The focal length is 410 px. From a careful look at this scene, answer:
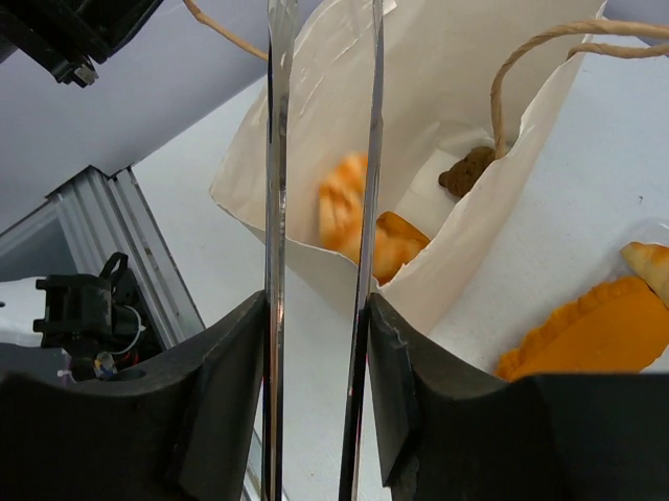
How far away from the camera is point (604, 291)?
1.343ft

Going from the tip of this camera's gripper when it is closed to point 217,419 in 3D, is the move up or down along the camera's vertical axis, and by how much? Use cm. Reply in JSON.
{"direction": "down", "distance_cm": 1.7}

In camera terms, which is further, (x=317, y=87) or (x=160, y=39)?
(x=160, y=39)

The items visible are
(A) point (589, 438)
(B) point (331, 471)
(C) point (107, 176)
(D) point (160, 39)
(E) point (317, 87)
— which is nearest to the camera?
(A) point (589, 438)

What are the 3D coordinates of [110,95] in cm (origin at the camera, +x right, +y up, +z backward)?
(-33.9, 24.3, -61.1)

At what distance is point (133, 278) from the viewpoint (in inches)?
23.88

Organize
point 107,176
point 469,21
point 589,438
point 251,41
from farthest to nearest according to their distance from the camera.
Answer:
1. point 107,176
2. point 251,41
3. point 469,21
4. point 589,438

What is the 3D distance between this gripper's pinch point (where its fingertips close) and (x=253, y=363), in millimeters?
39

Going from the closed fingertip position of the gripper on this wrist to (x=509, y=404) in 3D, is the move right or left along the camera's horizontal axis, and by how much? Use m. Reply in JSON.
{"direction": "right", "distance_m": 0.022}

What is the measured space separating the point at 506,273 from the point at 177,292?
1.450 feet

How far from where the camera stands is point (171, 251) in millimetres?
608

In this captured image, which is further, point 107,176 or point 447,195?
point 107,176

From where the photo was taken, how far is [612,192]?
0.485m

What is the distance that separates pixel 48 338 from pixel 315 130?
36.4cm

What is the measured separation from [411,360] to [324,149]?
0.935ft

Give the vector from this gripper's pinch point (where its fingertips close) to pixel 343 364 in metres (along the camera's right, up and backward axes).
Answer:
(0.017, -0.113, -0.342)

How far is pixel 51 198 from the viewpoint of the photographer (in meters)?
0.706

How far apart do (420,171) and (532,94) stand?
6.95 inches

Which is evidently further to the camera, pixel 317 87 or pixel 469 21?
pixel 469 21

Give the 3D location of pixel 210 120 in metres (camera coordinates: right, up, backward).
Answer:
(-0.207, 0.227, -0.680)

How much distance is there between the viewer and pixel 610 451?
30mm

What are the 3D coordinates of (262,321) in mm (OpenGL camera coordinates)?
(-23, -21, -130)

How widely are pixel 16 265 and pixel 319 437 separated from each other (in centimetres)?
59.5

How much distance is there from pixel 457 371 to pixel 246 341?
0.056 meters

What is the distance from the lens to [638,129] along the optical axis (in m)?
0.504

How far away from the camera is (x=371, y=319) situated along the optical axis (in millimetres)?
124

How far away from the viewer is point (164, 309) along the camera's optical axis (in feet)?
1.911
